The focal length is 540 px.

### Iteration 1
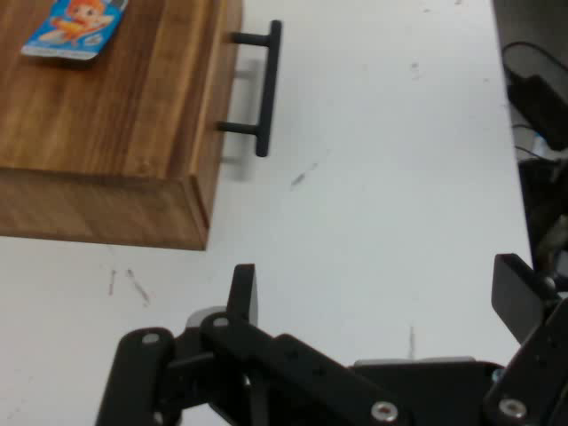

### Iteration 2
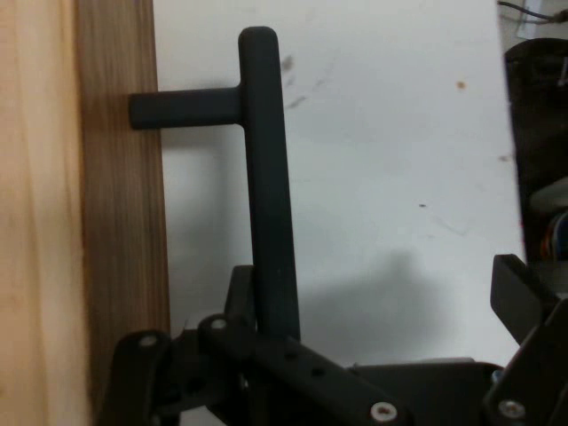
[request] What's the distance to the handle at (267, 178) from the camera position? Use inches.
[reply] 6.9 inches
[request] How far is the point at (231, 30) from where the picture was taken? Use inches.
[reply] 10.3 inches
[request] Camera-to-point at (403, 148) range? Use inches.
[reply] 9.9 inches
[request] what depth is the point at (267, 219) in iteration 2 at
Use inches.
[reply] 6.8 inches
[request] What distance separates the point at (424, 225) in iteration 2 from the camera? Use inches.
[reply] 9.8 inches
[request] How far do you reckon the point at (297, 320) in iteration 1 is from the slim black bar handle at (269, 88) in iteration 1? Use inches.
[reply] 9.5 inches
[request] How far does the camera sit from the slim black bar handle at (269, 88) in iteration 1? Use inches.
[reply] 22.3 inches
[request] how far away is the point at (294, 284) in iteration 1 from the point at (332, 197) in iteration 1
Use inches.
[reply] 4.2 inches
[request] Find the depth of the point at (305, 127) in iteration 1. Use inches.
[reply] 24.3 inches
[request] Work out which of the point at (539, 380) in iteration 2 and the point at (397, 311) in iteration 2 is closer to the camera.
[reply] the point at (539, 380) in iteration 2
